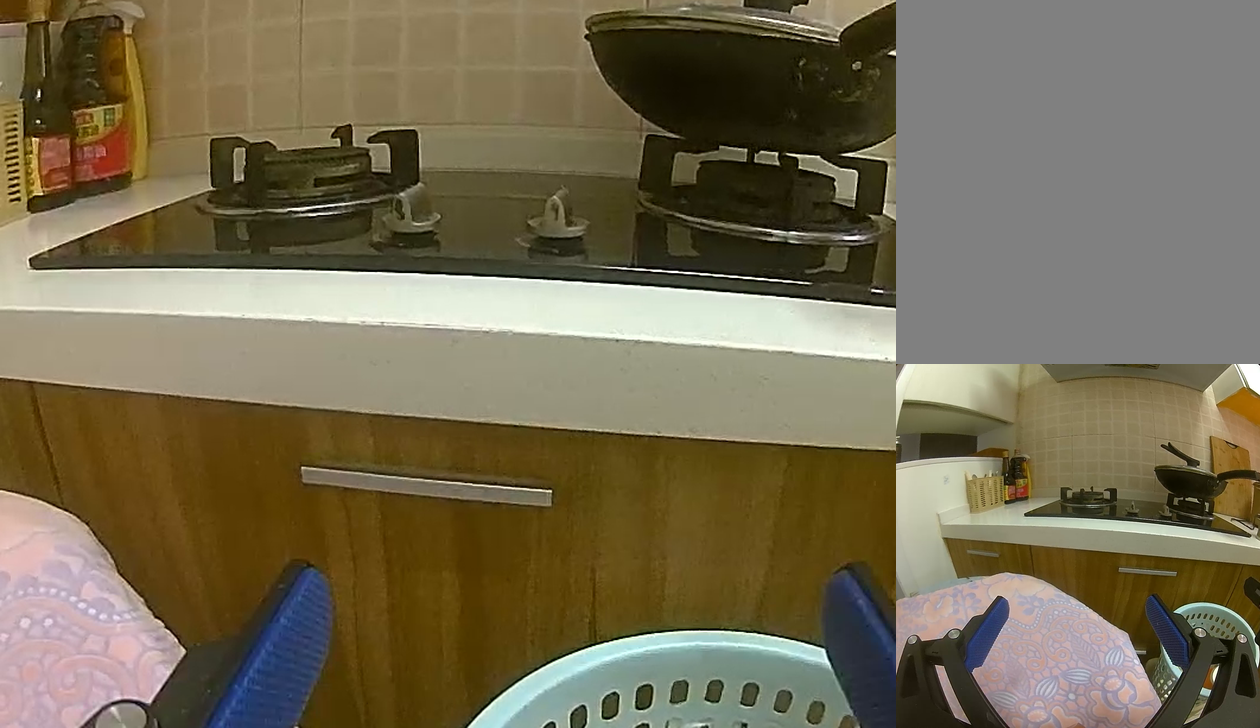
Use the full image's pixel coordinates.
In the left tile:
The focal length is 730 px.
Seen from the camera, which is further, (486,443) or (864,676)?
(486,443)

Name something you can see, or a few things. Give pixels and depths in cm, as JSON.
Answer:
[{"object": "black gas hob", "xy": [517, 249], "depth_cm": 44.9}, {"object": "lidded wok", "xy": [767, 73], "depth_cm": 44.1}, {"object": "white counter", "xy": [469, 340], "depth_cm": 35.1}]

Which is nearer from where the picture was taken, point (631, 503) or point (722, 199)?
point (631, 503)

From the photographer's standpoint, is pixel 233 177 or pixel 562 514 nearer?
pixel 562 514

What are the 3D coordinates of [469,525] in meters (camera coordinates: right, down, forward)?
(0.011, 0.092, 0.413)

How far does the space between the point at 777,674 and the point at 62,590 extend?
38.6 centimetres

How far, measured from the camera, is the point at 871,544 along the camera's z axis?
35.6 cm

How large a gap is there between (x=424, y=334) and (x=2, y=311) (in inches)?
11.87

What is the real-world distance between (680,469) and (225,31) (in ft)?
2.90

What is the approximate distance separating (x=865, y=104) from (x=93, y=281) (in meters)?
0.56

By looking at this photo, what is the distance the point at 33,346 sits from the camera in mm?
429

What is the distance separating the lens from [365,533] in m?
0.43

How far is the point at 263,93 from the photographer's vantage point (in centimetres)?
94.6

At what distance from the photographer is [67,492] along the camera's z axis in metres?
0.50

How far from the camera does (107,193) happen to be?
0.91 m

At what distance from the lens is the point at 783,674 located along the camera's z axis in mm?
346

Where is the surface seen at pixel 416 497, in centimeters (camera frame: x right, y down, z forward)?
(-1.9, 7.5, 41.4)

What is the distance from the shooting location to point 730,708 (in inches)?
14.38
